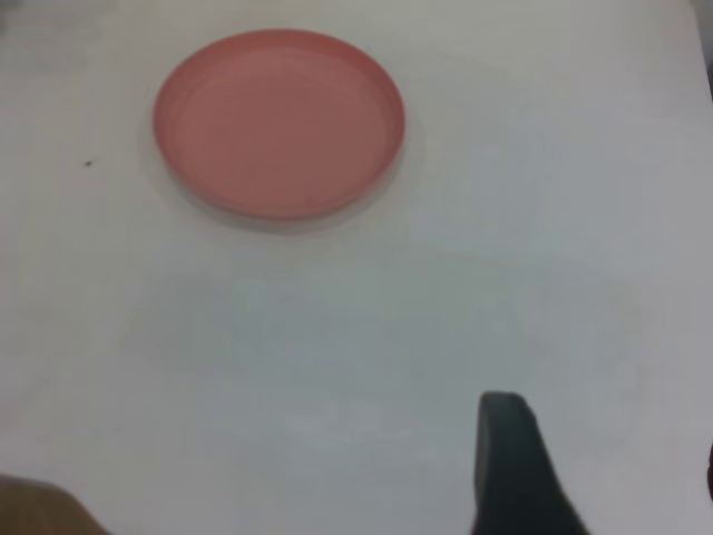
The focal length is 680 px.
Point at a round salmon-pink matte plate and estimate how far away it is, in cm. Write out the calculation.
Location: (281, 123)
Edge pixels: (154, 124), (403, 124)
Size in pixels = 403 − 154 = 249 px
True size ≈ 20.3 cm
Distance from the camera = focal length × true size / size in pixels = 680 × 20.3 / 249 = 55.4 cm
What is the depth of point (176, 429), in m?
0.437
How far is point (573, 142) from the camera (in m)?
0.573
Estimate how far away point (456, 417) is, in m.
0.447
